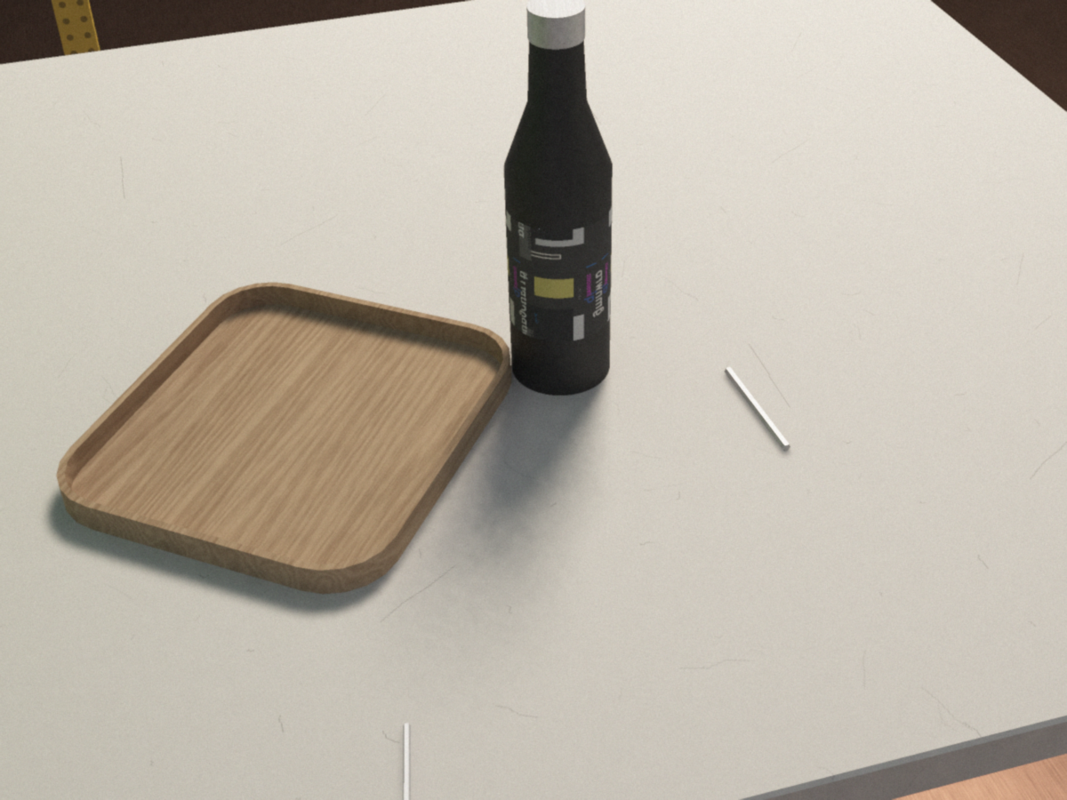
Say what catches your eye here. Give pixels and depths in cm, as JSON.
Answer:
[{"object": "bottle", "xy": [558, 215], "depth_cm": 77.8}, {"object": "tray", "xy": [290, 436], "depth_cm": 82.8}]

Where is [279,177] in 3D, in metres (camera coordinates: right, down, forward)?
(-0.187, -0.164, 1.064)

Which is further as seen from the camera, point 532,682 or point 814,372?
point 814,372

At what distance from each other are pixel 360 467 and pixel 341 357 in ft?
0.340

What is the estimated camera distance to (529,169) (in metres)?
0.770

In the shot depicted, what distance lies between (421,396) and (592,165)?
7.00 inches

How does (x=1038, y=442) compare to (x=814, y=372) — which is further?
(x=814, y=372)

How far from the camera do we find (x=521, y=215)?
787mm

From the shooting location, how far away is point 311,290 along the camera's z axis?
91.8 cm

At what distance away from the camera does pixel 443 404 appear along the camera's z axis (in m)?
0.848

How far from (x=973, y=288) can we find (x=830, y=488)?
0.225 metres

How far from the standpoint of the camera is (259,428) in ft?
2.735

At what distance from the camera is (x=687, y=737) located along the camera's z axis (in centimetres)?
66.0

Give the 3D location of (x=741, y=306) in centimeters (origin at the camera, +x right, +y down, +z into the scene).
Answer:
(13.3, -6.0, 92.3)

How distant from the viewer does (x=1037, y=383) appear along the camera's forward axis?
85.5cm

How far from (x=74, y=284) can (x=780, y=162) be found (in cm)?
50.9

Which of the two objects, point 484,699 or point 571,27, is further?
point 571,27

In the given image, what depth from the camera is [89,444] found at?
0.811 metres
